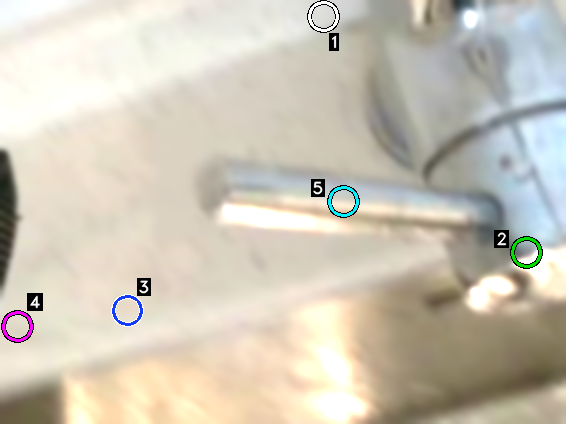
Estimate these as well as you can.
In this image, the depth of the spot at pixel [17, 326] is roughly 27 centimetres.
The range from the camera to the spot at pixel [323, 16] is 30 centimetres.
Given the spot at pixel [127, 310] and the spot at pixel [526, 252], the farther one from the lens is the spot at pixel [127, 310].
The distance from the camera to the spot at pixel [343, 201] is 16 centimetres.
